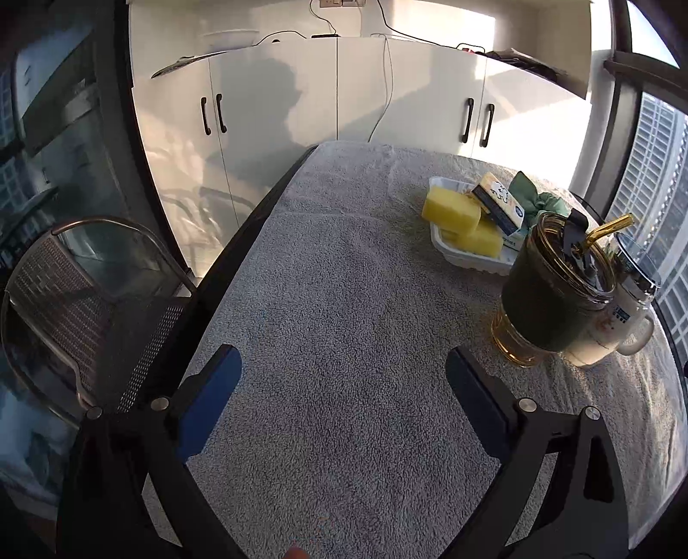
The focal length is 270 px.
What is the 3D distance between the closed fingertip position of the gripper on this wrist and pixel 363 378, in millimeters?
75

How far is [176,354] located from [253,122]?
0.70 meters

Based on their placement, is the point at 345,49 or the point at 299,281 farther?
the point at 345,49

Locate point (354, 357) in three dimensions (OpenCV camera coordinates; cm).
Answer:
(1.1, 6.5, 20.2)

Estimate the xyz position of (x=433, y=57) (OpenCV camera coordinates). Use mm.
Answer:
(226, -537, 462)

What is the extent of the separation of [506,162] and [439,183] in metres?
0.45

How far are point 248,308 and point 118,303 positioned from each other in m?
0.74

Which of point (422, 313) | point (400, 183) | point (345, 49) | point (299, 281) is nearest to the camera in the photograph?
point (422, 313)

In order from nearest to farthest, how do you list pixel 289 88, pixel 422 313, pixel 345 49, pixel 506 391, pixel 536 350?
pixel 506 391 < pixel 536 350 < pixel 422 313 < pixel 345 49 < pixel 289 88

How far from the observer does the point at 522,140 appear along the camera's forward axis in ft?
1.81

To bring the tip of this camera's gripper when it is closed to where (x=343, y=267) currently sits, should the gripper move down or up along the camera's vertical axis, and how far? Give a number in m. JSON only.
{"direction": "up", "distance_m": 0.043}

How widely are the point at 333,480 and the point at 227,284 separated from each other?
8.30 inches

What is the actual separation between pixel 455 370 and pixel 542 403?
0.15 m

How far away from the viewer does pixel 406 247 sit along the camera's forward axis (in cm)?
29.6

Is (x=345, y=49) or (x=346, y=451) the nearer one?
(x=346, y=451)

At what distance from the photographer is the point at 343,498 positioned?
0.12 meters

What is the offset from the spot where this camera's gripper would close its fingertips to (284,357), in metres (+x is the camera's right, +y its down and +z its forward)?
(-0.045, 0.031, 0.069)

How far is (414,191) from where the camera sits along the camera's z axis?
403 mm

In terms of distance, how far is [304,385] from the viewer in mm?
184

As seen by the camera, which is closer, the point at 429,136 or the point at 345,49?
the point at 345,49

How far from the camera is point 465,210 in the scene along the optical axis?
262 millimetres

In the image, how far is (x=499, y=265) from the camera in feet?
0.78

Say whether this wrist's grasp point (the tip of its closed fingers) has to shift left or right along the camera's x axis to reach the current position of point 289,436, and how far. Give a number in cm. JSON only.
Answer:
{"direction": "left", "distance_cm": 3.5}

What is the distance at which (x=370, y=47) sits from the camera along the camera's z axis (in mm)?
473

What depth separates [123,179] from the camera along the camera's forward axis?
29.04 inches

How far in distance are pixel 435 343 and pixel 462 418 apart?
0.229ft

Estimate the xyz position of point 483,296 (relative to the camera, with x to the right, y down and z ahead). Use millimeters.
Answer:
(145, 22, 244)
